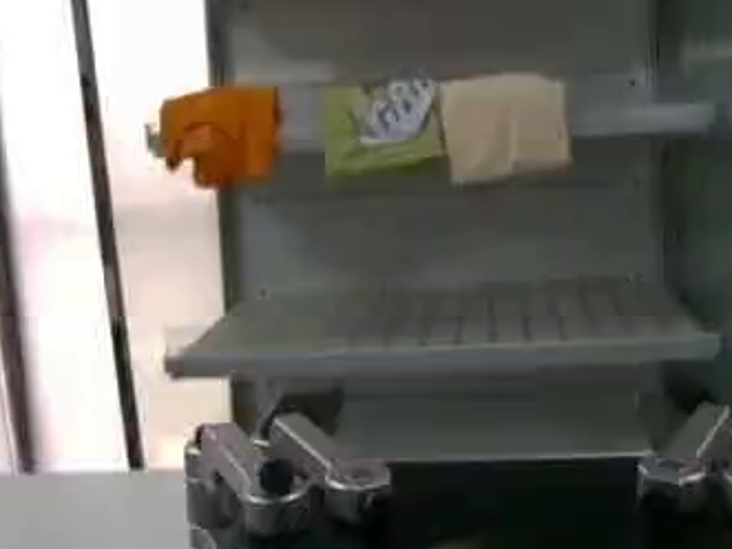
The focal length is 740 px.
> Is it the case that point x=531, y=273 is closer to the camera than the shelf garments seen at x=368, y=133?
No
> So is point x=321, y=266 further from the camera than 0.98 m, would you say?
Yes
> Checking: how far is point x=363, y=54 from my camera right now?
1.51 m
